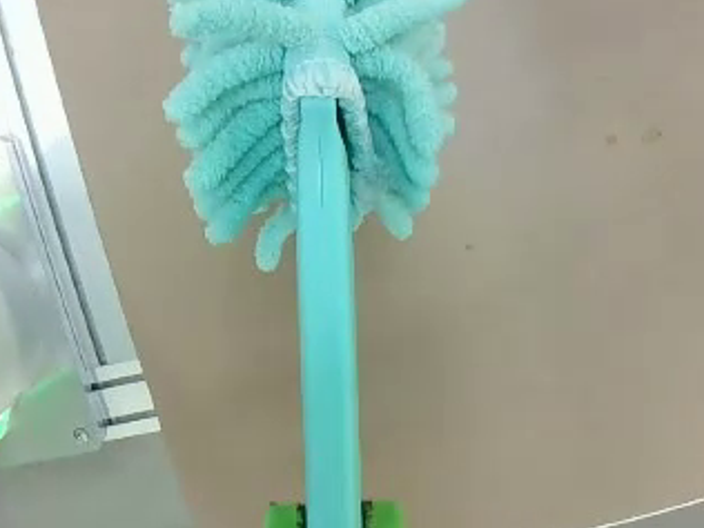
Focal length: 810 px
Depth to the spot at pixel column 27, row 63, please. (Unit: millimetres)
497 mm
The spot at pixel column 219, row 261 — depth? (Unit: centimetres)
41.6 cm
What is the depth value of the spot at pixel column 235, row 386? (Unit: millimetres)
435 mm
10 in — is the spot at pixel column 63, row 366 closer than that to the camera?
Nope
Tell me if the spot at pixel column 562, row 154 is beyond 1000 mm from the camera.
Nope
